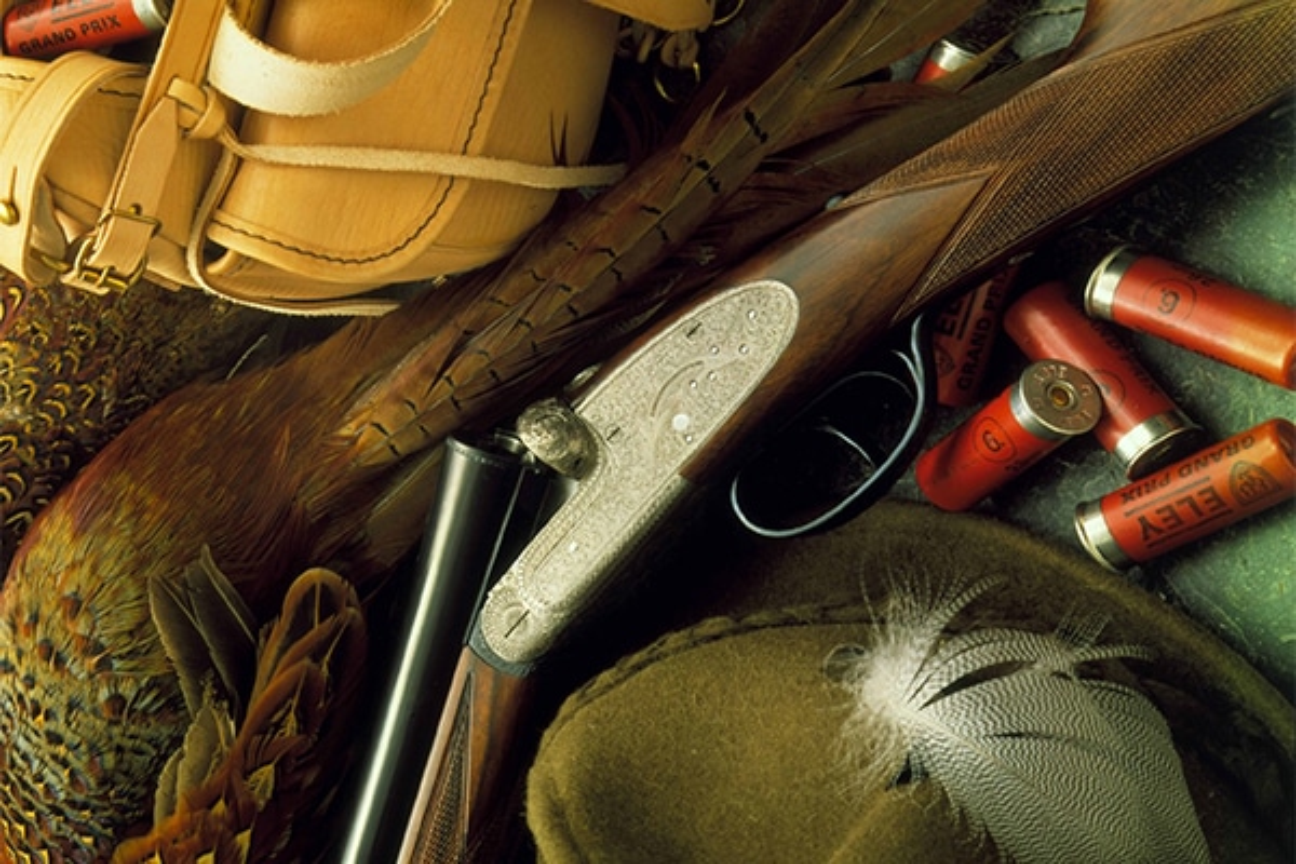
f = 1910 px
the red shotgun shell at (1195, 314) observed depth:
49.6 centimetres.
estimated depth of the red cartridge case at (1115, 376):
51.3 centimetres.
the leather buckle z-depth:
49.3 centimetres.
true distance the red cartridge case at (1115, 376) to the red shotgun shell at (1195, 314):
2.8 centimetres.
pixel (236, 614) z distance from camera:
55.3 centimetres.
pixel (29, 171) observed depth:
48.3 centimetres.
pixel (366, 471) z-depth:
56.2 centimetres.
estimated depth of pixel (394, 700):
54.5 centimetres.
